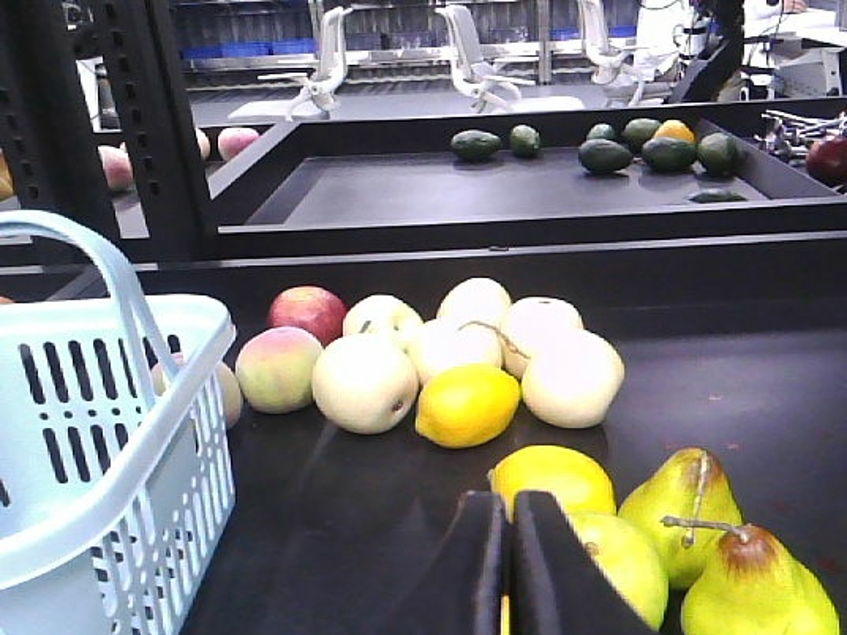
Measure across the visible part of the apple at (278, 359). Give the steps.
Physical span ≈ 7.7 cm
Edge pixels: (278, 327), (278, 413)
Span in the image = 413 - 327 = 86 px
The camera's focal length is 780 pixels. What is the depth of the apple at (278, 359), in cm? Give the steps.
Distance = focal length * physical span / span in the image = 780 * 7.7 / 86 = 69.8 cm
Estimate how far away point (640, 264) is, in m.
0.85
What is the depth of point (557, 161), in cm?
150.9
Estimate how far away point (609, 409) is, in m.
0.68
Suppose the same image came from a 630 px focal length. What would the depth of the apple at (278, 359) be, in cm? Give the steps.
Distance = focal length * physical span / span in the image = 630 * 7.7 / 86 = 56.4 cm
